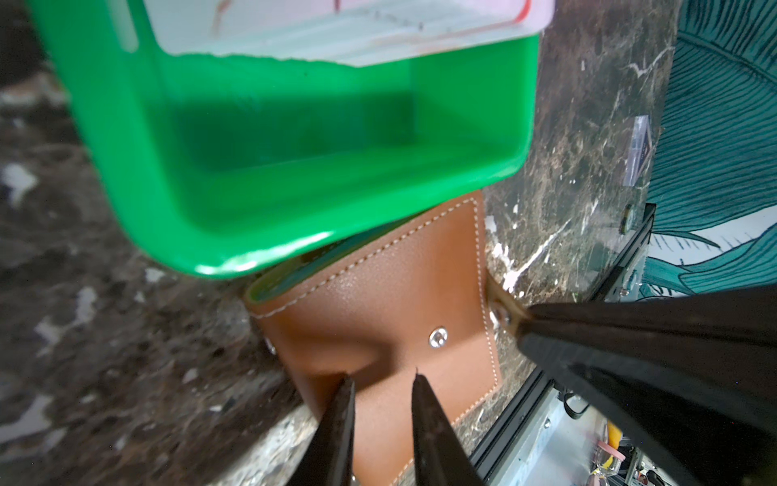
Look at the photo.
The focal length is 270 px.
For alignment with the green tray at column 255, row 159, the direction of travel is left.
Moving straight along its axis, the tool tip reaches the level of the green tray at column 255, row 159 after 1.2 cm.
